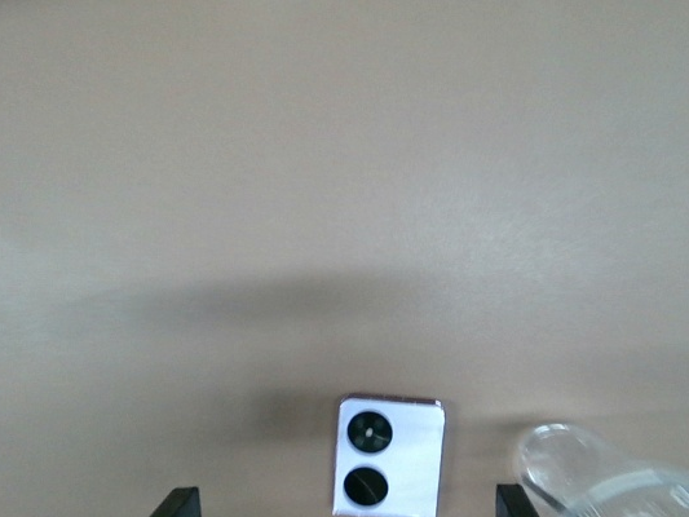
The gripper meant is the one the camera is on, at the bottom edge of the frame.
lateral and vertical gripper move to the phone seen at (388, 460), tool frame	1.7 centimeters to the right, then 6.8 centimeters down.
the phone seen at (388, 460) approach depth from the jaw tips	18.5 centimeters.
